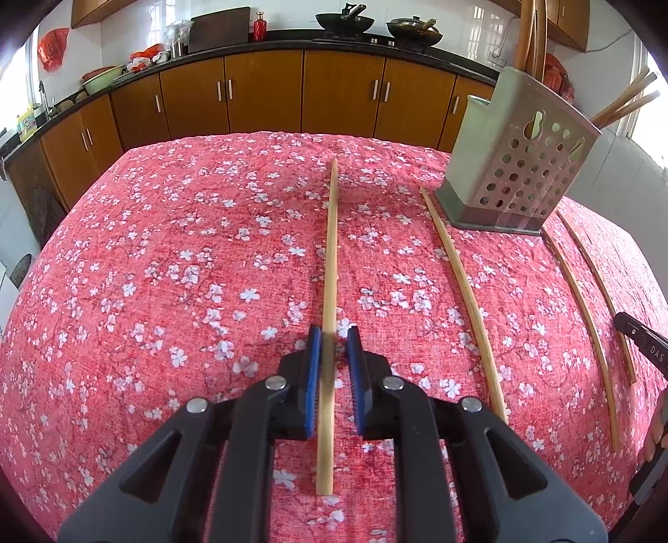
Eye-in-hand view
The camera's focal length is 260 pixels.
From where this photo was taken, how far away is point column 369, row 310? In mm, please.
I'd estimate 145mm.

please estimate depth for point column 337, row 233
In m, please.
It's 0.18m away.

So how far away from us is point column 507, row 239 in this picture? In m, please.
Around 0.20m.

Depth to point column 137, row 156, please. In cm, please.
About 26cm from the camera.

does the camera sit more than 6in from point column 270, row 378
no

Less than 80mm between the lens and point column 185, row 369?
no

